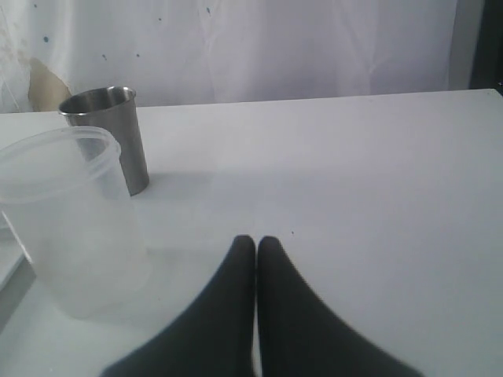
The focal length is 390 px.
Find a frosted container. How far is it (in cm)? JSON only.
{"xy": [67, 204], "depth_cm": 24.8}
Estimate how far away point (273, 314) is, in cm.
7.6
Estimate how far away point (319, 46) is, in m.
0.70
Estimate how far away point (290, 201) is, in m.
0.43
